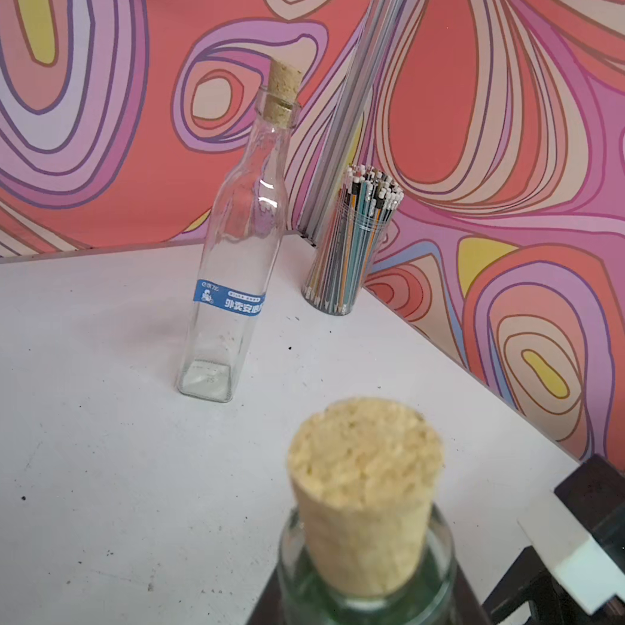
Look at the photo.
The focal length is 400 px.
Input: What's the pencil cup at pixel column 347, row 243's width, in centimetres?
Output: 7.8
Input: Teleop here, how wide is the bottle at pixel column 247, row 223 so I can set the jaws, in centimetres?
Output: 5.5
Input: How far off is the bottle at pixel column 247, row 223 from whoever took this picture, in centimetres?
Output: 29.8
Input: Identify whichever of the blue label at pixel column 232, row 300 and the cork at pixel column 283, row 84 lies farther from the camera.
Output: blue label
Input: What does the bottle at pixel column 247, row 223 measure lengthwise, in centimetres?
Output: 27.5
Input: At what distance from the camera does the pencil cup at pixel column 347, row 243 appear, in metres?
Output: 0.546
